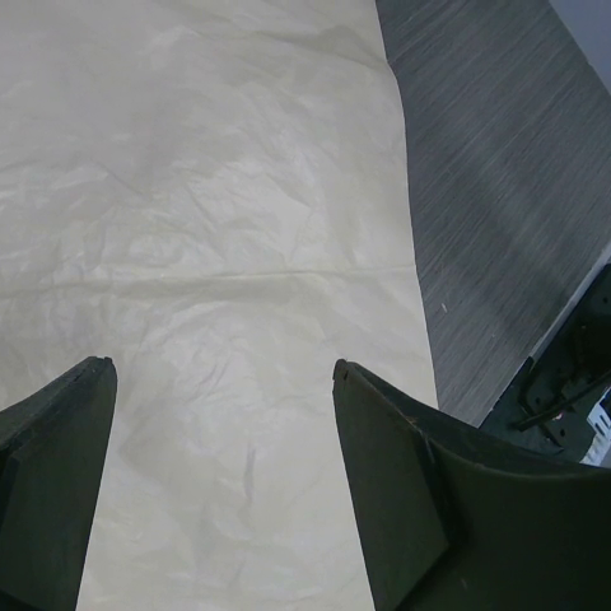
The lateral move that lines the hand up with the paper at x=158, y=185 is 5 centimetres left.
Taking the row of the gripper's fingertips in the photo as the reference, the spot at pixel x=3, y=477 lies below it.
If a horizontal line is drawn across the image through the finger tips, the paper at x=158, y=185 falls above it.
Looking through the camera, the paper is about 35 centimetres away.
